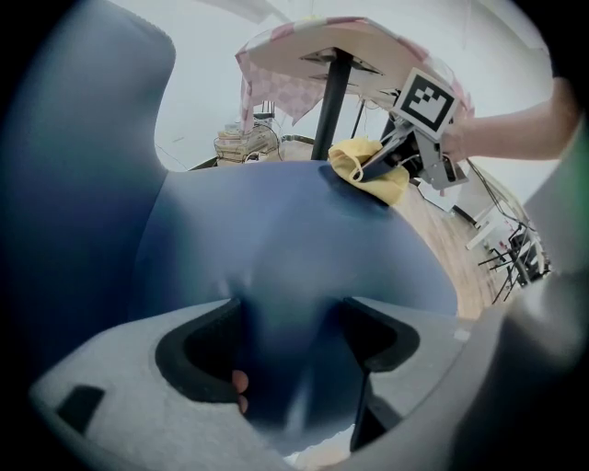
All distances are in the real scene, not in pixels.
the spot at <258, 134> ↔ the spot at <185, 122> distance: 55.1 centimetres
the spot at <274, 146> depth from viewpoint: 120.1 centimetres
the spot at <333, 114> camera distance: 42.0 centimetres
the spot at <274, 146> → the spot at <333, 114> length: 93.4 centimetres
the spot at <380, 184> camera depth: 20.8 centimetres
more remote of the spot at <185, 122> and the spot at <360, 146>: the spot at <185, 122>
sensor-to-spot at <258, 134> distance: 96.3 centimetres
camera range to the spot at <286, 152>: 152.1 centimetres
